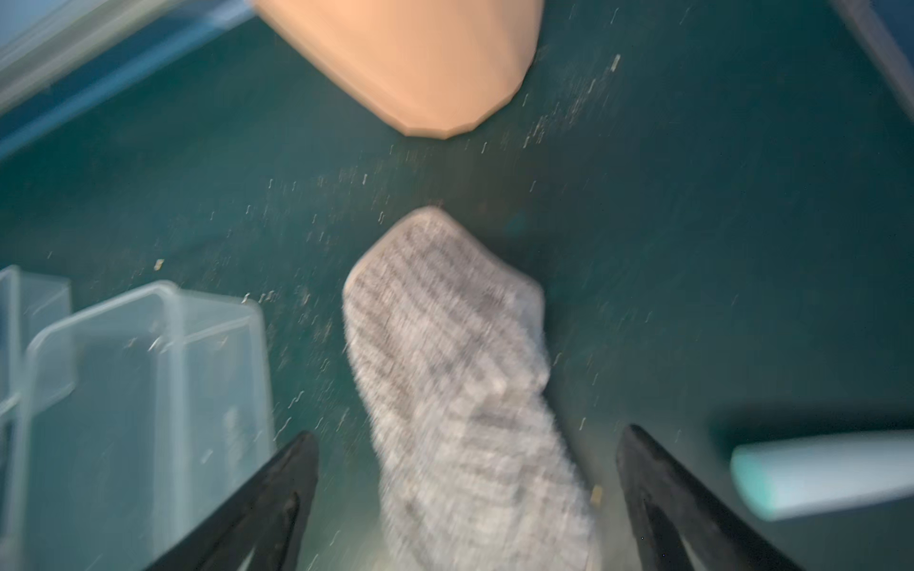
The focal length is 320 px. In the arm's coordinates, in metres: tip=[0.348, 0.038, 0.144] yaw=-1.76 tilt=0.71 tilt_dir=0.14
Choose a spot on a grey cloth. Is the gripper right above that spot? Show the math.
Grey cloth: pixel (471, 528)
Going straight down, the gripper lands at: (511, 389)
Gap right in the picture ≈ -0.019 m
Gap up in the picture ≈ -0.064 m
Picture right, in the arm's axes = (cos(yaw), sin(yaw)) = (cos(-1.76), sin(-1.76)) = (-0.188, -0.982)
Picture up, in the arm's axes = (-sin(yaw), cos(yaw)) = (0.982, -0.188)
Move = gap right × picture right + gap up × picture up = -0.019 × (-0.188, -0.982) + (-0.064) × (0.982, -0.188) = (-0.059, 0.031) m
Goal = tip + move = (0.348, 0.038) + (-0.059, 0.031) = (0.289, 0.069) m
Length of the move = √((-0.059)² + 0.031²) = 0.067 m
Lined up (within 0.02 m)? 0.067 ≥ 0.02, so no
